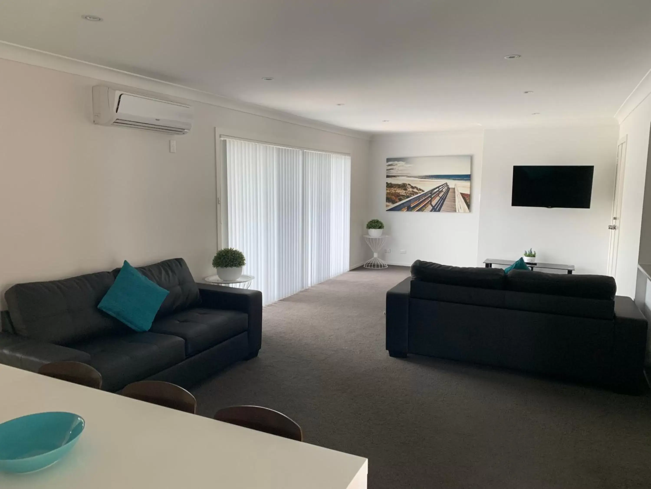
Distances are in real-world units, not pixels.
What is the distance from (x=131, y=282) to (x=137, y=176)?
1073mm

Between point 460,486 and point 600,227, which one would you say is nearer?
point 460,486

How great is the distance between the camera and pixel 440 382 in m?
3.86

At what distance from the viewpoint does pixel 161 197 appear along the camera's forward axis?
4.57m

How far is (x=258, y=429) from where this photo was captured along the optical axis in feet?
5.21

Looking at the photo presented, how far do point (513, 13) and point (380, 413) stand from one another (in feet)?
8.58

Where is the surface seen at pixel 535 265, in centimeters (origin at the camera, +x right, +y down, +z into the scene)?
(324, 32, 737)

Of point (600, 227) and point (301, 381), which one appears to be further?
point (600, 227)

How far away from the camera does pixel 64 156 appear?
3670 millimetres

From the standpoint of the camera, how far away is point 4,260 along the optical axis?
329cm

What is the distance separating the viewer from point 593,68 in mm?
3881

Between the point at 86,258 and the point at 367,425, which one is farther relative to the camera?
the point at 86,258

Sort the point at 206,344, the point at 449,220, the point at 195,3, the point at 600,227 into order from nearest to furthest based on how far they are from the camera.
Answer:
the point at 195,3
the point at 206,344
the point at 600,227
the point at 449,220

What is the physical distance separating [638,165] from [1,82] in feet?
18.4

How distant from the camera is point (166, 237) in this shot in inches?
183

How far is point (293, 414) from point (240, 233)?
9.13 feet

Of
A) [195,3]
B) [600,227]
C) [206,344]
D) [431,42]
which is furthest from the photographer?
[600,227]

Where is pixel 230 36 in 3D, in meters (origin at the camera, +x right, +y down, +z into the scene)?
(-0.60, -1.31, 3.01)

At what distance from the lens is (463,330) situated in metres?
4.07

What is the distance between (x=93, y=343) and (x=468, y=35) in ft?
10.7

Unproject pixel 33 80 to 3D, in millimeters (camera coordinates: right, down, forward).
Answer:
(-2093, -1176, 3422)

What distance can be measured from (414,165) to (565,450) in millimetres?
6717

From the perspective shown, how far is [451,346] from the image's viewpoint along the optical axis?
4.15m
